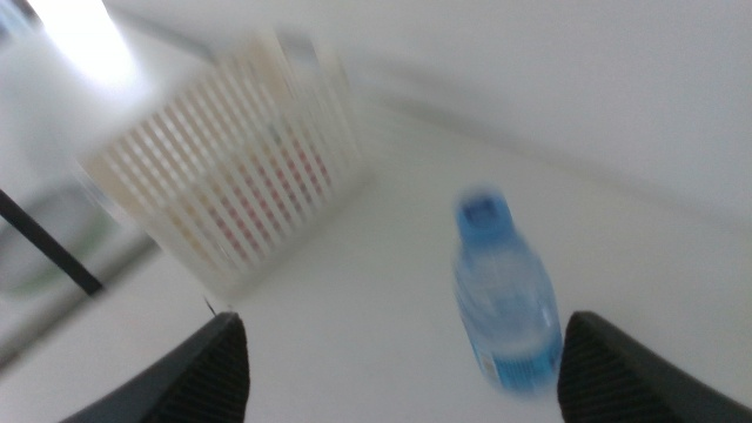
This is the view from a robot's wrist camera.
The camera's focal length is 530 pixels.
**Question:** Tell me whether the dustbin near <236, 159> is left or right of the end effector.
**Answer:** Left.

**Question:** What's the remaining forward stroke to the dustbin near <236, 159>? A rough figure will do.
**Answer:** 38 cm more.

